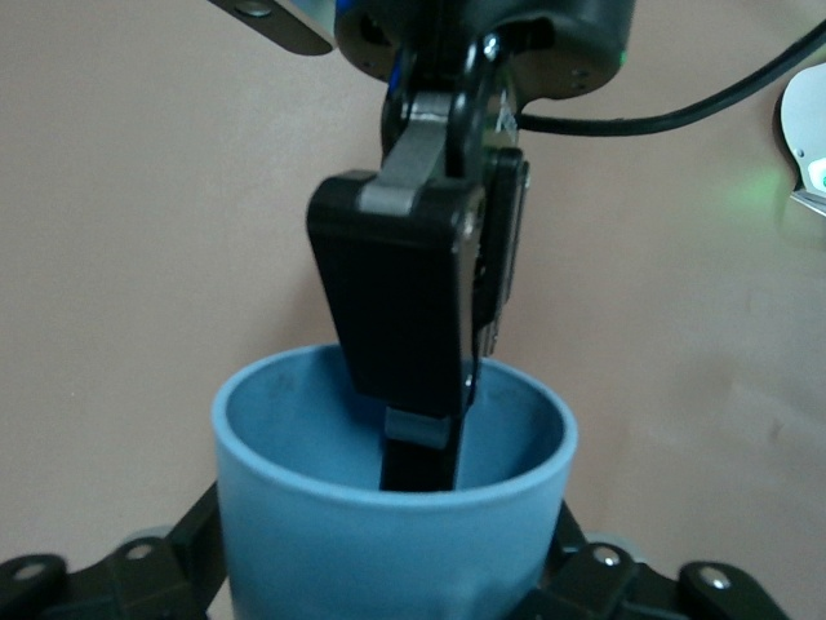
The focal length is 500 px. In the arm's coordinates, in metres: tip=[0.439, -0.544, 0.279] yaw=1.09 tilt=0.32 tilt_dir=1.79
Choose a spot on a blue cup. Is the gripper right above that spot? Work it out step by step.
Blue cup: pixel (386, 543)
Where the gripper would land: (385, 504)
Offset right in the image ≈ -0.014 m
Offset up in the image ≈ 0.014 m (measured parallel to the ground, though from here the point appears below the landing spot)
Image right, in the arm's axes = (cos(yaw), sin(yaw)) = (cos(1.09), sin(1.09)) = (0.462, 0.887)
Image up, in the arm's axes = (-sin(yaw), cos(yaw)) = (-0.887, 0.462)
Move = offset right × image right + offset up × image up = -0.014 × (0.462, 0.887) + 0.014 × (-0.887, 0.462) = (-0.019, -0.006) m
Target = tip + move = (0.439, -0.544) + (-0.019, -0.006) = (0.420, -0.550) m
Length of the move = √((-0.019)² + (-0.006)²) = 0.01992 m
Lined up (within 0.02 m)? 0.01992 < 0.02, so yes
